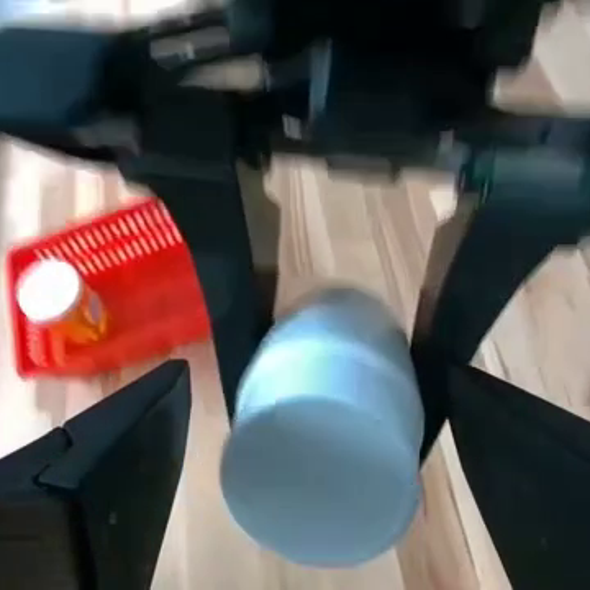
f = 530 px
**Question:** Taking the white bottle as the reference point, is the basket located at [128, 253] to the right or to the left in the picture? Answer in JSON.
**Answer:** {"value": "left"}

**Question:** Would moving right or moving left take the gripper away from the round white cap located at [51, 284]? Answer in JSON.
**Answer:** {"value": "right"}

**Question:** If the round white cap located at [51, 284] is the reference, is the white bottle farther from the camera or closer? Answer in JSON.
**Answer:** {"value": "closer"}

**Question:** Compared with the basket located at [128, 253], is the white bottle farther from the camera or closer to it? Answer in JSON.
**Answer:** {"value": "closer"}

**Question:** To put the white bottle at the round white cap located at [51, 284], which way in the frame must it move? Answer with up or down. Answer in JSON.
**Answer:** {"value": "up"}

